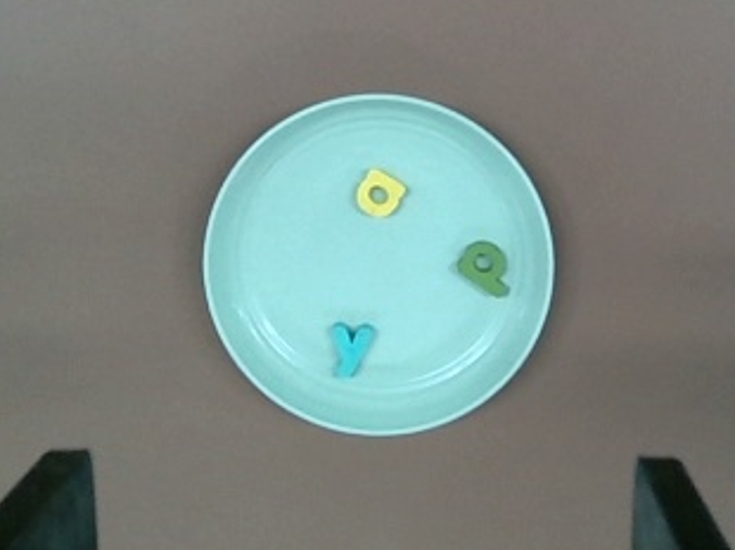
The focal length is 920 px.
What's the camera depth reading for the blue plate at 375,235? 0.538 m
Quick check: width of the blue plate at 375,235? 0.198 m
